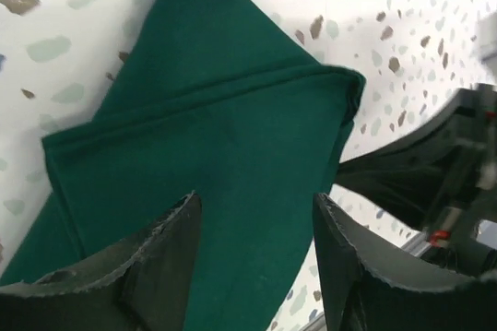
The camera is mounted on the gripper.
Would a 1 inch advance of the TCP along its approach vector fall short of the green cloth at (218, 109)? (Y/N) -> Y
Does aligning the hand with the green cloth involve moving right? (Y/N) -> N
